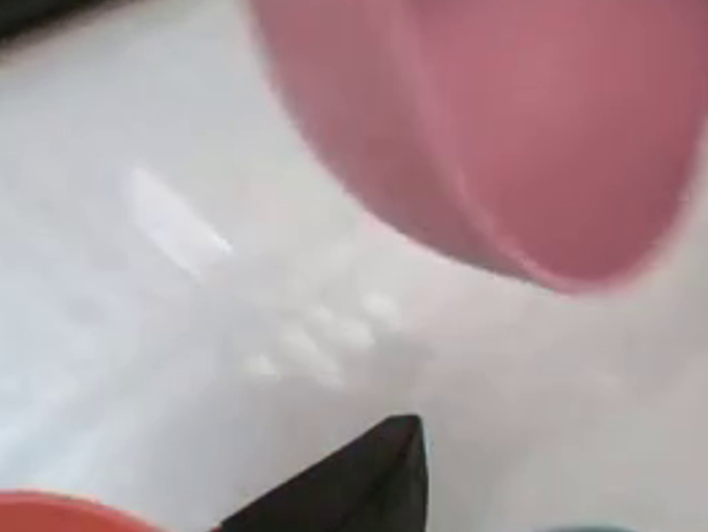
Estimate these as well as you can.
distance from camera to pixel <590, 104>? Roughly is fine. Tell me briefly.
Maybe 0.26m.
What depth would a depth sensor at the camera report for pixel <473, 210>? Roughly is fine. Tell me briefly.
Maybe 0.17m.
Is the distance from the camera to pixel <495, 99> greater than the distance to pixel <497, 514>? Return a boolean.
False
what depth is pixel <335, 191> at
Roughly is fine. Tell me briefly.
Roughly 0.47m.
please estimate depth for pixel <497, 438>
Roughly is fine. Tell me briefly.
0.43m from the camera.
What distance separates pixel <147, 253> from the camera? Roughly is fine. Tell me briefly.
0.43m, roughly.
